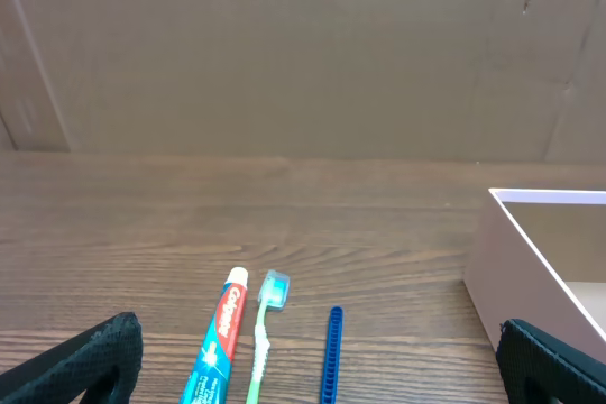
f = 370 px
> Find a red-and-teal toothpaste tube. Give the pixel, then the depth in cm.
(219, 341), 27.4cm
